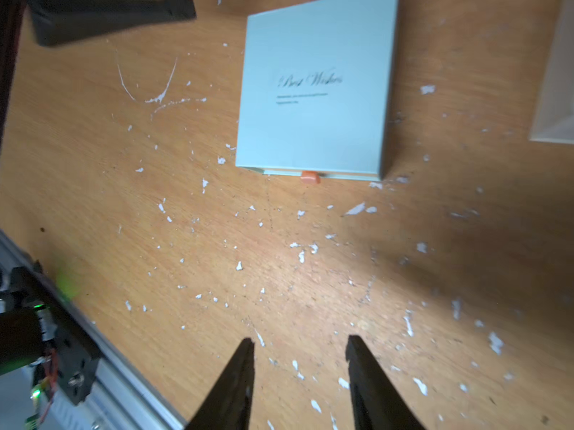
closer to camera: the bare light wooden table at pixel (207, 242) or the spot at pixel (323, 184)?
the spot at pixel (323, 184)
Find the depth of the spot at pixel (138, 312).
approx. 0.257 m
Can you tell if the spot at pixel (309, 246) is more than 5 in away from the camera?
yep
